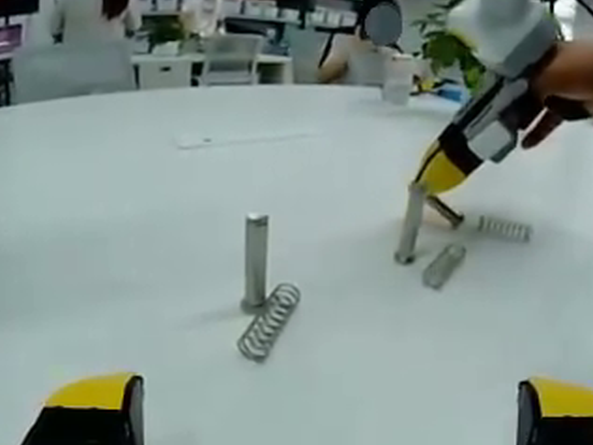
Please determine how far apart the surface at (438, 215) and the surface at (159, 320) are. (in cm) 27.3 cm
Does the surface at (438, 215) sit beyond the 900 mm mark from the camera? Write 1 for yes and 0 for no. 0
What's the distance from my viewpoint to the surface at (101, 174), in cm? 40.5 cm
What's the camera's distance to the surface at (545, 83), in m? 0.235 m
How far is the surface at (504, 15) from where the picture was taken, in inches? 8.7 in
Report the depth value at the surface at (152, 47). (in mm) 3246 mm
